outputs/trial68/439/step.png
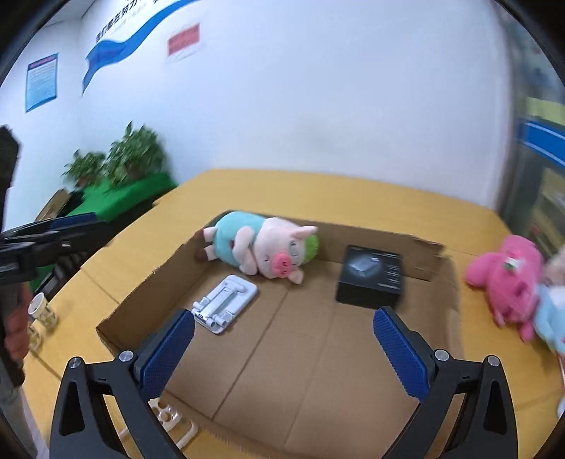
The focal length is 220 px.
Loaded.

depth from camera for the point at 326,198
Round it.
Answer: 25 inches.
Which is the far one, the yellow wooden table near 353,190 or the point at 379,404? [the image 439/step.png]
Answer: The yellow wooden table near 353,190.
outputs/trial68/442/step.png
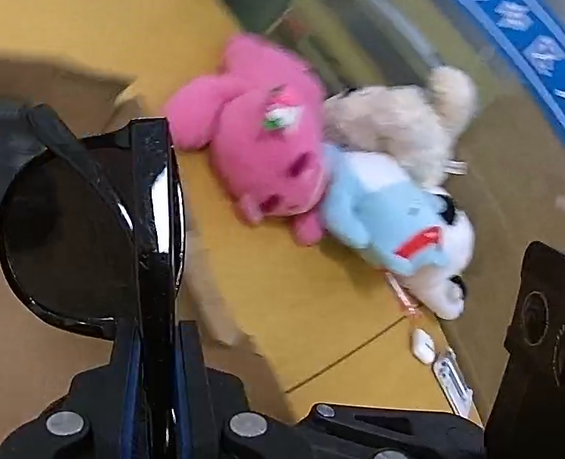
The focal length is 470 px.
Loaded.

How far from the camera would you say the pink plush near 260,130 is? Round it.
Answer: 17 inches.
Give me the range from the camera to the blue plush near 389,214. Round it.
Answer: 20 inches.
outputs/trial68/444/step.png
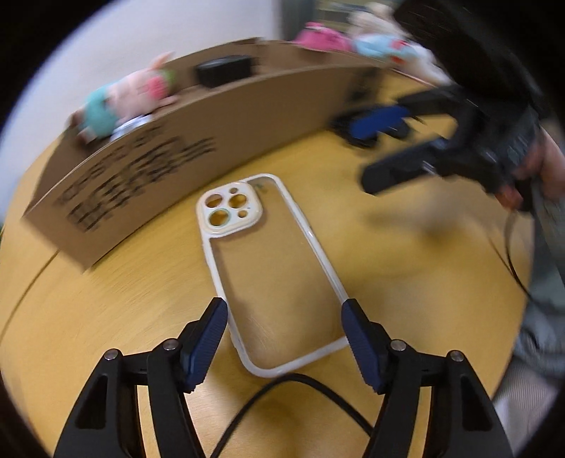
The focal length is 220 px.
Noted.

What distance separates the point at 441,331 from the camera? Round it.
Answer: 4 inches.
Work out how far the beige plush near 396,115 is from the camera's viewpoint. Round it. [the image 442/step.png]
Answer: 21 inches.
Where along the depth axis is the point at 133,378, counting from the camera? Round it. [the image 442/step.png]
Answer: 3 inches.
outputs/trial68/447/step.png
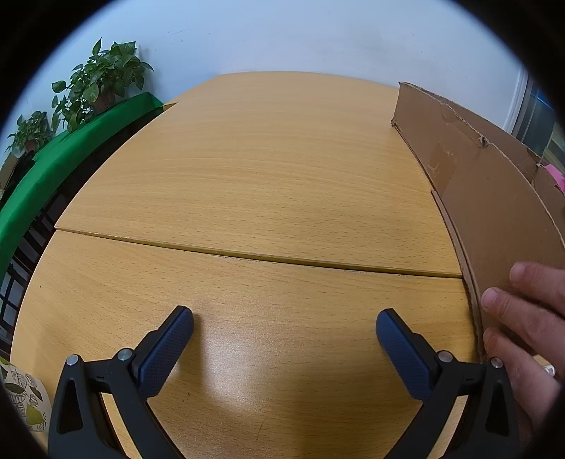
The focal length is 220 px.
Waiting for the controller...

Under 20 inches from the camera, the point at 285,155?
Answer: Yes.
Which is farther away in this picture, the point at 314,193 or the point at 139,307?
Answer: The point at 314,193.
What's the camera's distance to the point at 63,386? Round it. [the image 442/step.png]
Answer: 10 inches.
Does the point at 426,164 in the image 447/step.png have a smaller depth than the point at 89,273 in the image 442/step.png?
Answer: No.
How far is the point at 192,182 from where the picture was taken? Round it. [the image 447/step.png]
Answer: 7 inches.
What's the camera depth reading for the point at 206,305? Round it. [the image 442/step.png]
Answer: 11 inches.
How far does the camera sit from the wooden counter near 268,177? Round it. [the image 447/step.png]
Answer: 7 inches.
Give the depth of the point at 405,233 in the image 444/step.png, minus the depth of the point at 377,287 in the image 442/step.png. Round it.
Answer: -18 inches.
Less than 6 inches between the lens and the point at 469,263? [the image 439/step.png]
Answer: No.
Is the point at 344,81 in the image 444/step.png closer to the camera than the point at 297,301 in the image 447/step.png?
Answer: No.
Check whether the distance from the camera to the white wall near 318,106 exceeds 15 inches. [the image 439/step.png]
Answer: Yes.
